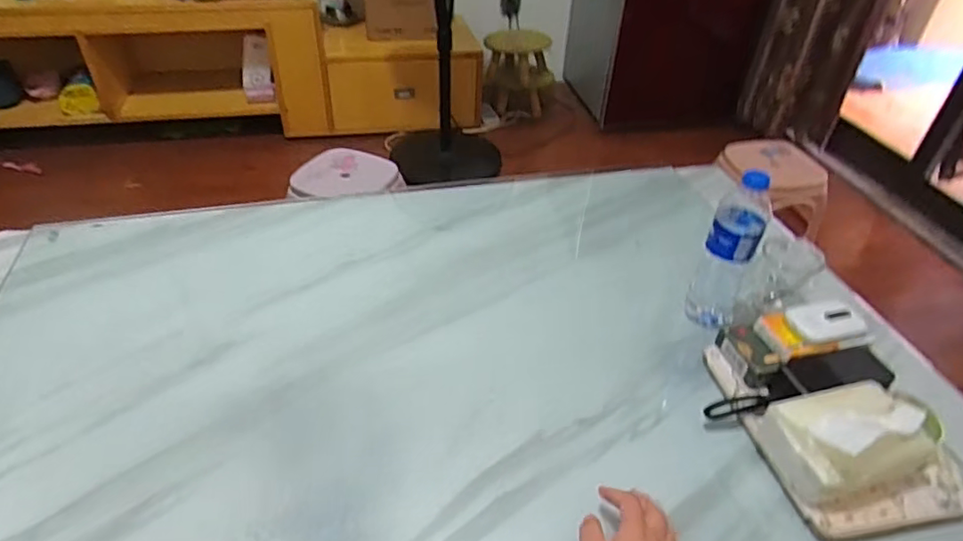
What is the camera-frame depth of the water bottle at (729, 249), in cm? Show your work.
Opposite edges: (760, 170), (699, 326)
True span parallel to the image plane ≈ 23.0 cm
Apparent span = sqrt((760 - 699)^2 + (326 - 170)^2) = 168 px
Focal length ≈ 590 px
Distance = focal length * true span / apparent span = 590 * 23.0 / 168 = 80.8 cm
